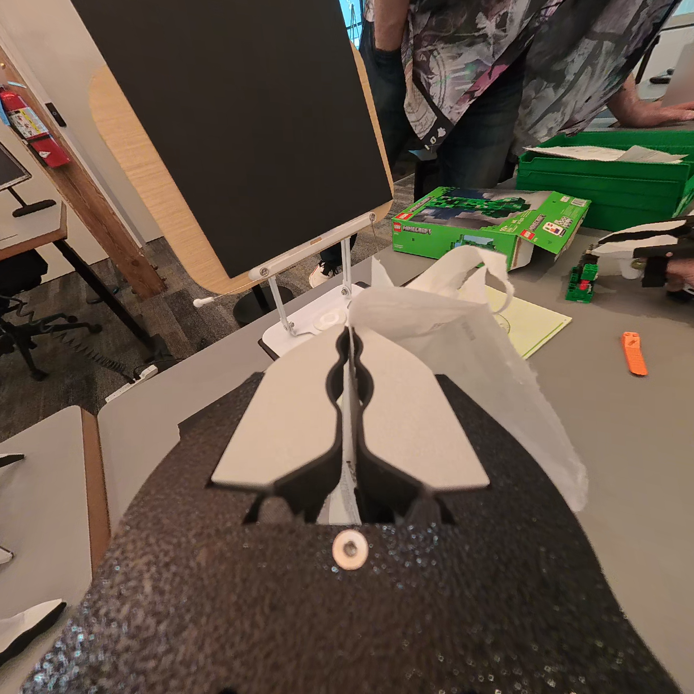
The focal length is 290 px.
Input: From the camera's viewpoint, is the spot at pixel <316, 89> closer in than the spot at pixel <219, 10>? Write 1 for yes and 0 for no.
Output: 0
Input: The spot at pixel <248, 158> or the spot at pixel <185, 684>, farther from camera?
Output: spot at pixel <248, 158>
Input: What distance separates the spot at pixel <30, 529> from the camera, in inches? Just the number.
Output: 12.6
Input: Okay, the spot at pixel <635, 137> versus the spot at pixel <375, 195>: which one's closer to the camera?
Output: spot at pixel <375, 195>
